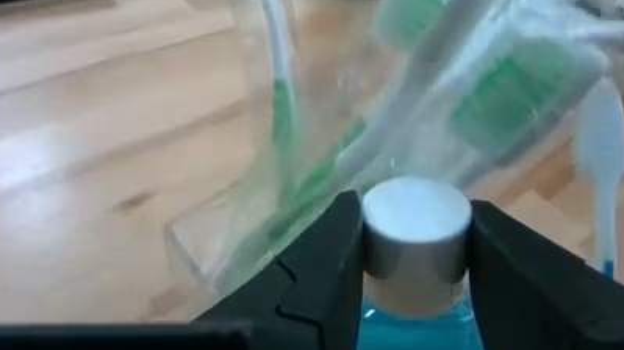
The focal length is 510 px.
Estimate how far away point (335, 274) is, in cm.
7.3
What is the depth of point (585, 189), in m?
0.329
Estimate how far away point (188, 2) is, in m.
0.471
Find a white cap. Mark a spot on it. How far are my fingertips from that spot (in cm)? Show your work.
Where the fingertips would meet: at (414, 219), depth: about 11.0 cm
White cap: at (416, 210), depth: about 9.9 cm
Ahead = object depth - fingertip depth = 9.9 - 11.0 = -1.1 cm
Right of the fingertips: about -0.1 cm
Down from the fingertips: about -0.4 cm
Straight-line distance = sqrt(ahead^2 + right^2 + down^2) = sqrt((-1.1)^2 + (-0.1)^2 + (-0.4)^2) = 1.2 cm
